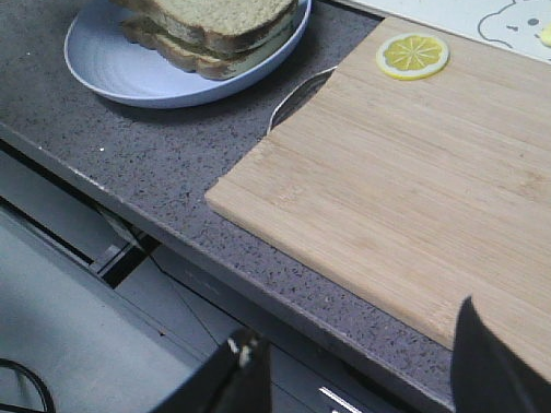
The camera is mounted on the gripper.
1. How far are the pincers' tips from the bread at (224,10)?
15.8 inches
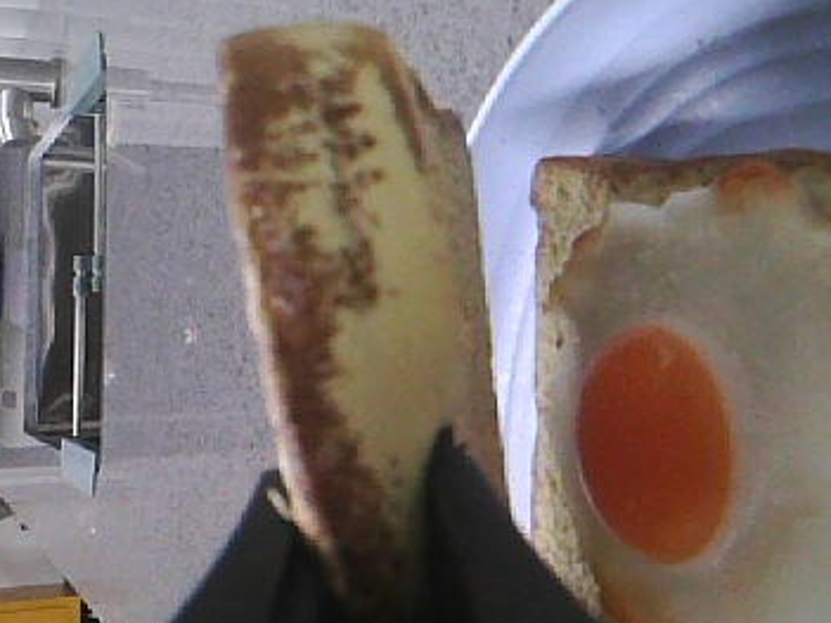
2. How far are the pincers' tips from the bread at (353,219)?
1.4 inches
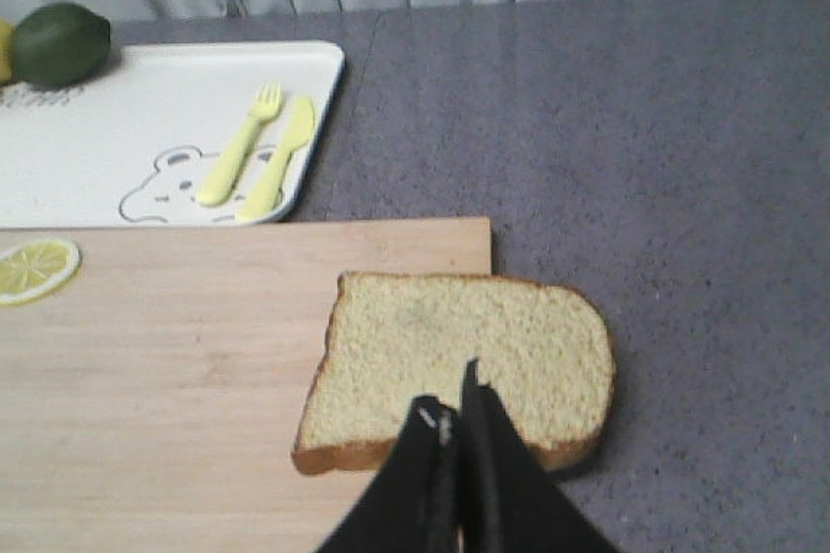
3. How far are the pincers' tips from the bread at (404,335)?
9.4 inches
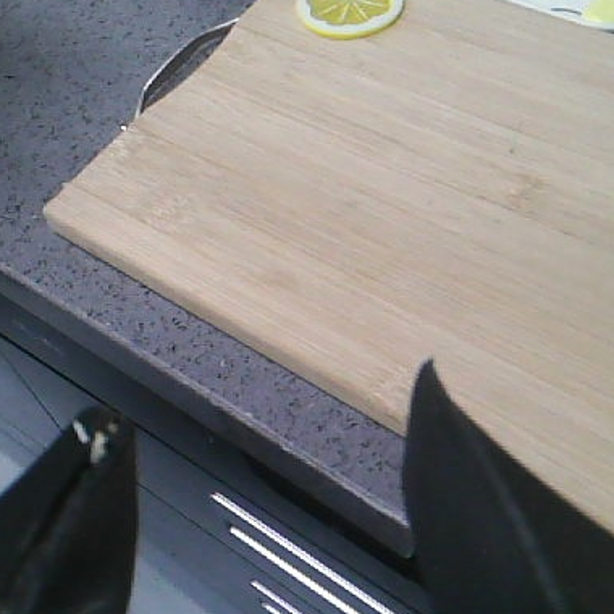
4. How far are the pincers' tips from the slice at (348,2)?
14.4 inches
